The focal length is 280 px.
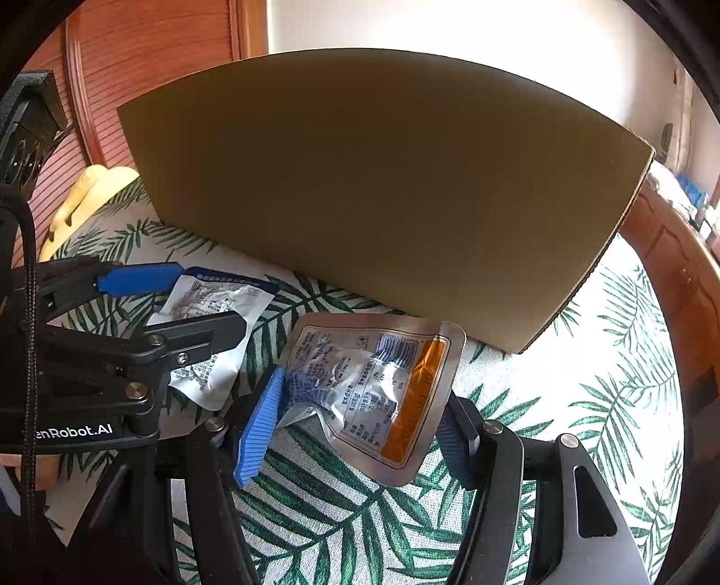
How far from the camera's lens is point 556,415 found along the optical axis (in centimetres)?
10.9

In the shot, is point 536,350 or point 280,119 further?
point 536,350

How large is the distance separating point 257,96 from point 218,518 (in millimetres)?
131

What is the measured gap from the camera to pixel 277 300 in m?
0.153

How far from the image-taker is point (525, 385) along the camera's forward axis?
0.399 feet

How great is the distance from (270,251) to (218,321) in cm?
6.6

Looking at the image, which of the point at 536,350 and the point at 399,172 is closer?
the point at 399,172

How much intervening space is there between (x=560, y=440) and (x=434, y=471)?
0.187ft

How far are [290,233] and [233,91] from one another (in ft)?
0.258

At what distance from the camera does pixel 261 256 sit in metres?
0.171

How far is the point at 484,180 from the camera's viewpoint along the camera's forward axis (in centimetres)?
7.7

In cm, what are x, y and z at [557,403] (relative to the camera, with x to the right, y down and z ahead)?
(10.7, 5.8, 11.3)

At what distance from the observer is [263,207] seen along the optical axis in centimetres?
13.4

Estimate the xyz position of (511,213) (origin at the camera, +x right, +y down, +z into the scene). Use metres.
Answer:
(0.050, -0.026, 0.080)

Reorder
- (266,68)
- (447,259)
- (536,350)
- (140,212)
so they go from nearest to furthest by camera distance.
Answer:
(266,68) → (447,259) → (536,350) → (140,212)

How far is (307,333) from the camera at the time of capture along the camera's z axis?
125 mm

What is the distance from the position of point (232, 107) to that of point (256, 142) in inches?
0.80

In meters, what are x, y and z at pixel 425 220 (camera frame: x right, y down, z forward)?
(0.024, -0.027, 0.099)

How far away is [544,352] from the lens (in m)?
0.134

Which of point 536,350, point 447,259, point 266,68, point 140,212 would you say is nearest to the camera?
point 266,68

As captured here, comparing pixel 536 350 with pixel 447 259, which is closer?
pixel 447 259

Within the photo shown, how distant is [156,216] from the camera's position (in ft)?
0.703

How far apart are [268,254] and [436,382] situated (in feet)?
0.405
